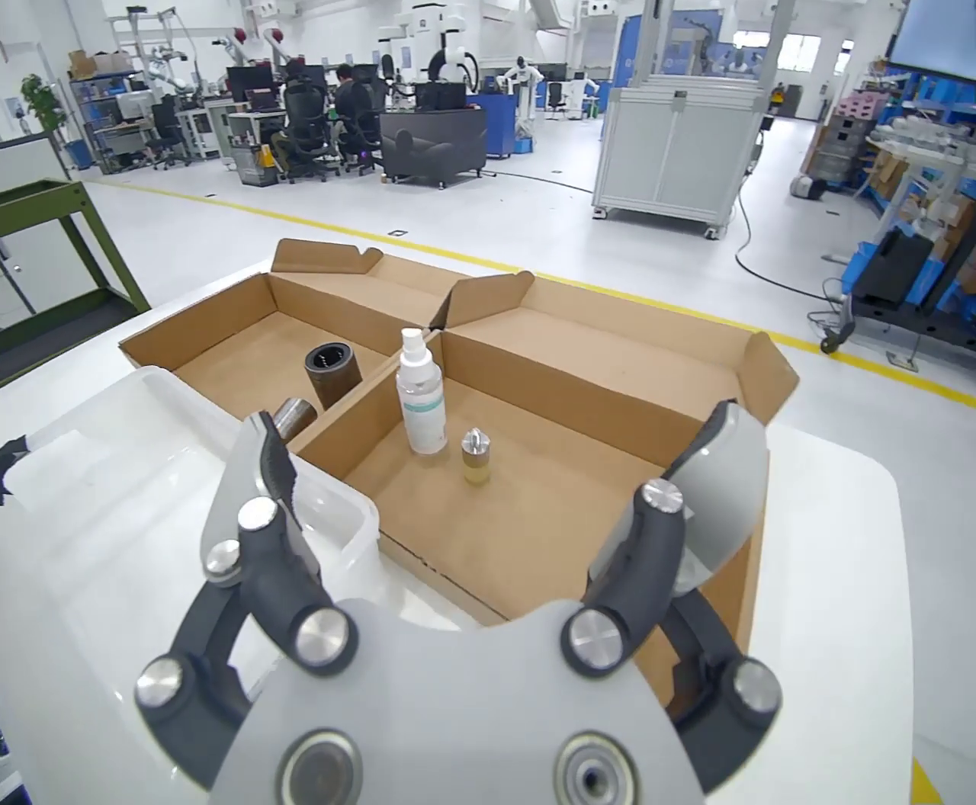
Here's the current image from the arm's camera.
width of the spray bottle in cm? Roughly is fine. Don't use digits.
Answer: Four centimetres
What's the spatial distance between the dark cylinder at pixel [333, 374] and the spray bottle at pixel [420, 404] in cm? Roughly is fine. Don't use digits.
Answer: Eleven centimetres
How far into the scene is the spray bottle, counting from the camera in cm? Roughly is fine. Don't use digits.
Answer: Thirty-one centimetres
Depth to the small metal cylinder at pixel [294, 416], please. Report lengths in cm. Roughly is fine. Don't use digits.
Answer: Thirty-five centimetres
